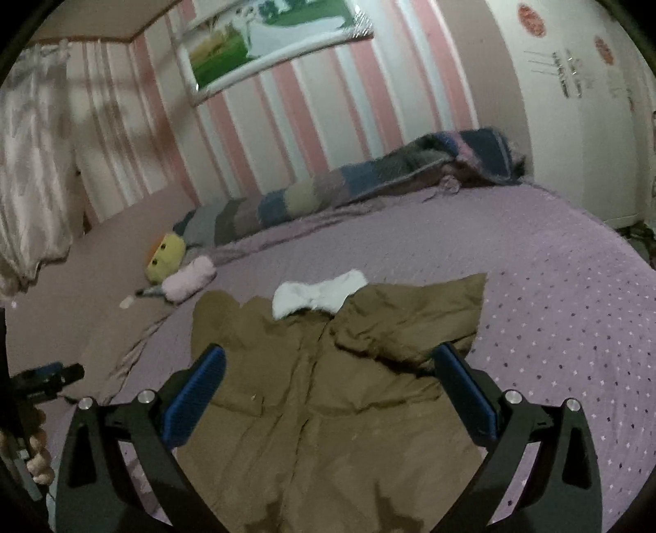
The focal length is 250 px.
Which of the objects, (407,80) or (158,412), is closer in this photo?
(158,412)

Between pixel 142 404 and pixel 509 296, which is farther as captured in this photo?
pixel 509 296

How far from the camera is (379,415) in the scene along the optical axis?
12.29 inches

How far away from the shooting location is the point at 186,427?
2.73 inches

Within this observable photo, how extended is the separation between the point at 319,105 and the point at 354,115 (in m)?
0.235

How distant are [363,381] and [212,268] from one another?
959 millimetres

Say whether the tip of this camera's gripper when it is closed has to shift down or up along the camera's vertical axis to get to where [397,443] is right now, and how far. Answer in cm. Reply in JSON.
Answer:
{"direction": "down", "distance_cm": 17.7}

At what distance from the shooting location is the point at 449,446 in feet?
0.706

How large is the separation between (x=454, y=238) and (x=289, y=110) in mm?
1315

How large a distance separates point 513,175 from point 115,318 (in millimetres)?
2058

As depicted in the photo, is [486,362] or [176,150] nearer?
[486,362]

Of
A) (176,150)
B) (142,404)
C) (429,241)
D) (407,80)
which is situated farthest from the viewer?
(176,150)

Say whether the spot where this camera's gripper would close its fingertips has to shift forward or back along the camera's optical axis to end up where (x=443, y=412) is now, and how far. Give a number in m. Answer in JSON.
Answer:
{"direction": "forward", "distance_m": 0.147}

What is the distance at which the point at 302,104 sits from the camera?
1368 millimetres

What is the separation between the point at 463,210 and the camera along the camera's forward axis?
0.885 metres

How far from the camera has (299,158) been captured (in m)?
1.565

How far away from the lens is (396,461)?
22.0cm

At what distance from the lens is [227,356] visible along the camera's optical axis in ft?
1.591

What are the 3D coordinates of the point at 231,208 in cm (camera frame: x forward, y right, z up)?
(142.9, -58.3, 37.0)

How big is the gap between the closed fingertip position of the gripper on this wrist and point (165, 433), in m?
0.092

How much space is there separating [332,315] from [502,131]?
1.400 meters

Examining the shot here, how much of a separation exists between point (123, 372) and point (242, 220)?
97.3 cm

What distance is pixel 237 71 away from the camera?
1229mm

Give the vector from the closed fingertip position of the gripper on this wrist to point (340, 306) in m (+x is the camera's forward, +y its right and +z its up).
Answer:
(0.398, 0.024, -0.040)

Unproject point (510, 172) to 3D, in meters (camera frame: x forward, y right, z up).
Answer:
(0.931, 0.894, 0.474)

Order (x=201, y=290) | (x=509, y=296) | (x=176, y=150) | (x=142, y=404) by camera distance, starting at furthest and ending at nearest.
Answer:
(x=176, y=150), (x=201, y=290), (x=509, y=296), (x=142, y=404)

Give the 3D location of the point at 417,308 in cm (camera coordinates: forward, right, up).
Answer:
(41.2, 15.5, -6.6)
